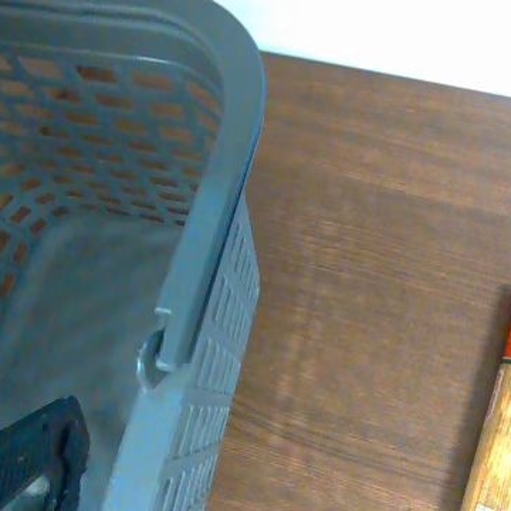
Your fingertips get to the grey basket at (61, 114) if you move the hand 7.0 inches to the left, 0.8 inches up and 10.1 inches forward.
